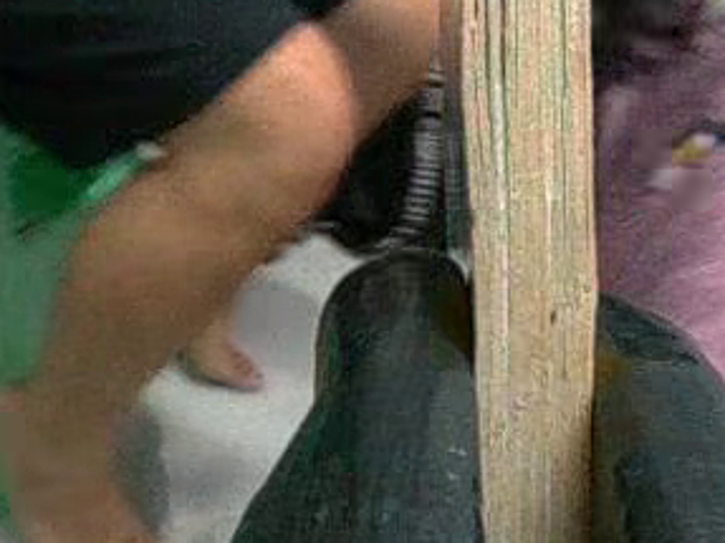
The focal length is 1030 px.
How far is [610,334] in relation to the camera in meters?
0.077

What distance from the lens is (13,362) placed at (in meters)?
0.935

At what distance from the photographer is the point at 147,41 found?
0.642 metres

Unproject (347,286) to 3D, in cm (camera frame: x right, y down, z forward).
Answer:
(-0.1, 0.1, 8.6)

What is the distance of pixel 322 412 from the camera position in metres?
0.071

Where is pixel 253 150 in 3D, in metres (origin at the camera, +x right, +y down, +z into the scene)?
(-0.070, -0.079, 0.665)

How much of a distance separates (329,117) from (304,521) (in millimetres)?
625

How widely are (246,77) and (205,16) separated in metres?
0.045

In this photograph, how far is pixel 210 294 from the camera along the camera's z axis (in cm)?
72.6

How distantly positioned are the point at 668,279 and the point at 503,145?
799mm

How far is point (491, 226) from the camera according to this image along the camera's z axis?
73 mm

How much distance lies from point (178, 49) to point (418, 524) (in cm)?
61.4

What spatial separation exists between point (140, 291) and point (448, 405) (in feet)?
2.197

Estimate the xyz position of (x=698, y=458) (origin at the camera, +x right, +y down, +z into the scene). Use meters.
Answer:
(0.021, 0.012, 0.064)

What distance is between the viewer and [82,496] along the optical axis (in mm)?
898

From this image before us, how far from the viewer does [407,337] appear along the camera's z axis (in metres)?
0.074

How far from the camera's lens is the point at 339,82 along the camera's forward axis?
0.686 meters
